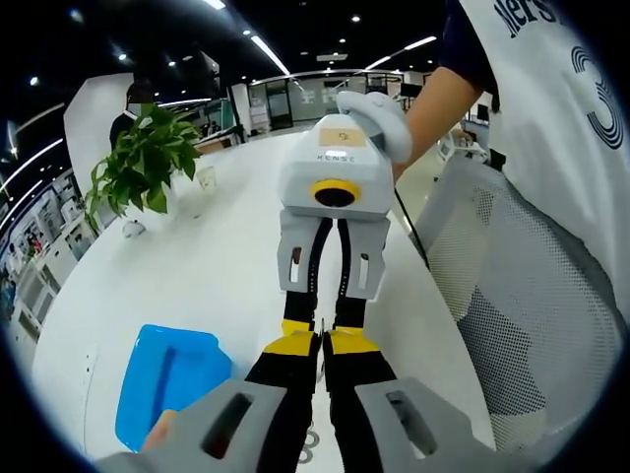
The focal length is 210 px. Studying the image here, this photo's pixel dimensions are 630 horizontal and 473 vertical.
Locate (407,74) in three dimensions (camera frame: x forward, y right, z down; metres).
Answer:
(4.379, 2.659, -4.859)

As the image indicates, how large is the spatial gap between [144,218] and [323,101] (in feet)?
20.23

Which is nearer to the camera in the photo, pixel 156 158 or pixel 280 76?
pixel 156 158

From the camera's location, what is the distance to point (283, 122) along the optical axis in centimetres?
550.4

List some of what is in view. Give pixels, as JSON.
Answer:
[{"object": "mesh chair", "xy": [512, 297]}]

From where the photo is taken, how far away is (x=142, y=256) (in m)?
0.37

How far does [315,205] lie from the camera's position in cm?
12.9

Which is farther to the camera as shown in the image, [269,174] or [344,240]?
[269,174]

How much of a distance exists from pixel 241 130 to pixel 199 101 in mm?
4784

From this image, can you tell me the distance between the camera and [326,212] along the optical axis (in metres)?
0.14

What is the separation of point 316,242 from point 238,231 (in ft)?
0.99

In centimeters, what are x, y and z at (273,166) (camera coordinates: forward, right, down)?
(75.8, -17.5, -27.2)

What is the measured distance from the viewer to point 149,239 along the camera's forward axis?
433 millimetres

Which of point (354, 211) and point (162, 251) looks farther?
point (162, 251)

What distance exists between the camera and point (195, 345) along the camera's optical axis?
175 mm

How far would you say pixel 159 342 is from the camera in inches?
7.02

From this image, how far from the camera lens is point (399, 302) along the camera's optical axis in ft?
0.77

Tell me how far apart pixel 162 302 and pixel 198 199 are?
42.3 centimetres
